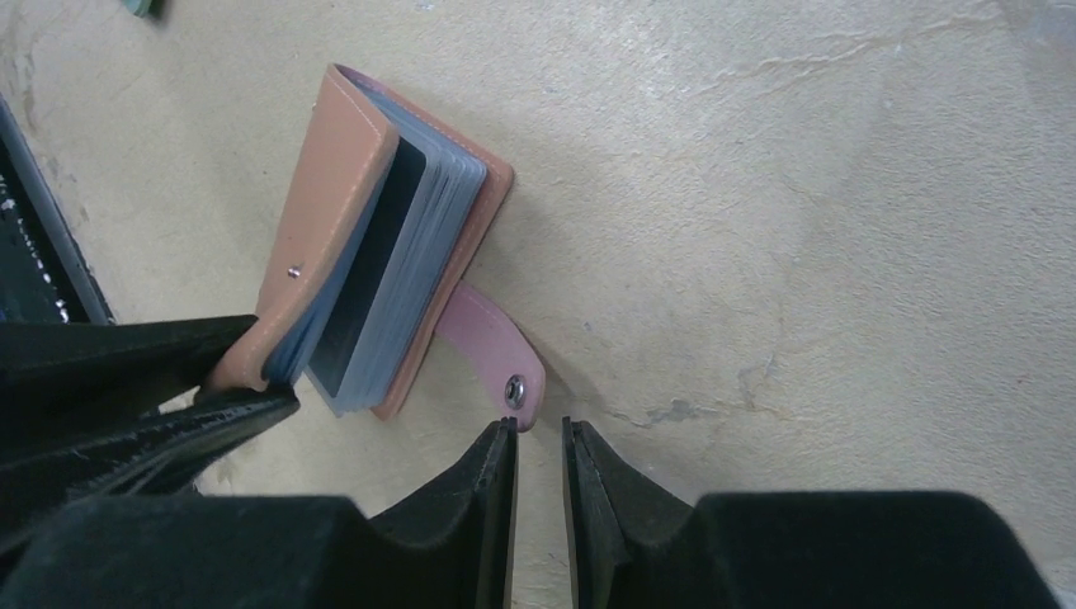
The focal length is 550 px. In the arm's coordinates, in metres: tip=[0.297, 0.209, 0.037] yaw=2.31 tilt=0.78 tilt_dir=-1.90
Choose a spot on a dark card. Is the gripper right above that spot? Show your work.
Dark card: pixel (368, 274)
Going straight down, the gripper lands at: (578, 384)
Offset right in the image ≈ -0.051 m
Offset up in the image ≈ 0.036 m
Image right, in the arm's axes = (cos(yaw), sin(yaw)) = (cos(2.31), sin(2.31)) = (-0.674, 0.739)
Image up, in the arm's axes = (-sin(yaw), cos(yaw)) = (-0.739, -0.674)
Move = offset right · image right + offset up · image up = -0.051 · (-0.674, 0.739) + 0.036 · (-0.739, -0.674) = (0.008, -0.062) m
Goal = tip + move = (0.297, 0.209) + (0.008, -0.062) = (0.305, 0.147) m
Length of the move = √(0.008² + (-0.062)²) = 0.063 m
Lined up (within 0.02 m)? 0.063 ≥ 0.02, so no
